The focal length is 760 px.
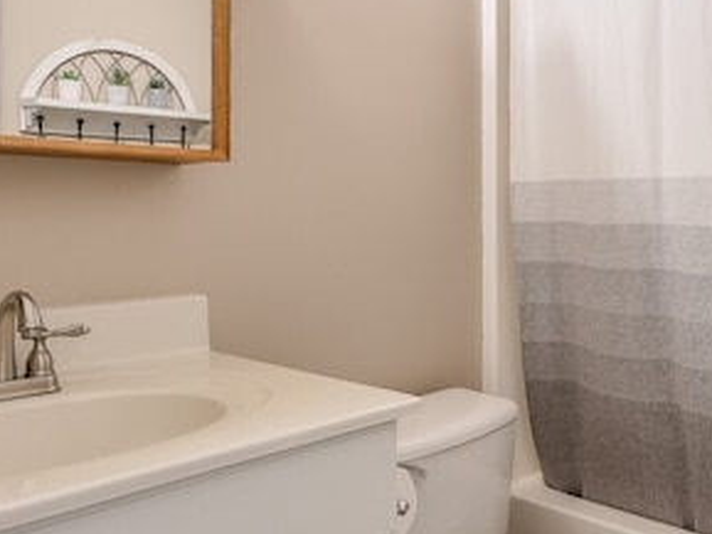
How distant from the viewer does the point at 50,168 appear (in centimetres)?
120

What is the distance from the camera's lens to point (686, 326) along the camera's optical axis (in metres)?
1.42

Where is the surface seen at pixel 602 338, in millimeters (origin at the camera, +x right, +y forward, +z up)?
(533, 1585, -152)

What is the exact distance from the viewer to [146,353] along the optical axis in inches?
49.9

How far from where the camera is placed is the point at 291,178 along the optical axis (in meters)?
1.46

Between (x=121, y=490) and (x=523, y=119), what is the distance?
4.15ft

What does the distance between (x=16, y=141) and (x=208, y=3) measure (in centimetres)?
38

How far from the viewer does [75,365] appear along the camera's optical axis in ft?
3.95

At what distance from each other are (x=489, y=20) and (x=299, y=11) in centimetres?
54

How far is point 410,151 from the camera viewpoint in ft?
5.43

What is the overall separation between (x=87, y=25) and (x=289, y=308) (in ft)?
1.97

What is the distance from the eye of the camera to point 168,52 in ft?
4.09

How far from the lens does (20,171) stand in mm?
1170

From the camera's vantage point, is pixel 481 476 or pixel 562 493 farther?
pixel 562 493

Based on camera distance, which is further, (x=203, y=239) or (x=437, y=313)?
(x=437, y=313)

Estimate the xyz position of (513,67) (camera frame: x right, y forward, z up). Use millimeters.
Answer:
(378, 1736, 475)

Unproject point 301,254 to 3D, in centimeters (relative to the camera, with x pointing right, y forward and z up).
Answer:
(-10, 148, 3)

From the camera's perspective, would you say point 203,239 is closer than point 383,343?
Yes

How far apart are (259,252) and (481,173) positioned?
0.66 meters

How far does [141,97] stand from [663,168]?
0.98 metres

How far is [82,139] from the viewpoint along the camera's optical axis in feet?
3.82
